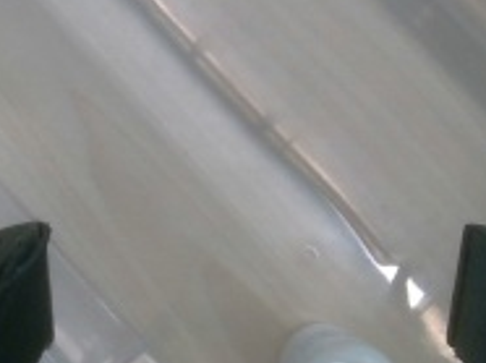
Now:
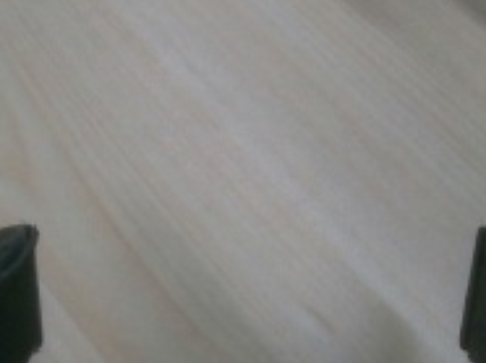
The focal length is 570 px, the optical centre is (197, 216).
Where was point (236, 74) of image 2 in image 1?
out of view
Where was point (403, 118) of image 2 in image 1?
out of view
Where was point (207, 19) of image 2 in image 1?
out of view
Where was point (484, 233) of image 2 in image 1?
on the gripper
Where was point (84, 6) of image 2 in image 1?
out of view
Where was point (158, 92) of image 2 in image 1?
out of view
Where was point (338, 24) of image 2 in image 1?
out of view
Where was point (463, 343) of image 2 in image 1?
on the gripper
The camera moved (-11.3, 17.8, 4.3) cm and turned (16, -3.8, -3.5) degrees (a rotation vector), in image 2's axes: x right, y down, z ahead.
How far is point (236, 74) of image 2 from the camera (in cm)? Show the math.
In image 1: out of view, so can't triangulate
Estimated depth ≈ 14.7 cm
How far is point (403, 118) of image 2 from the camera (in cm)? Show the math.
In image 1: out of view, so can't triangulate
Estimated depth ≈ 14.0 cm
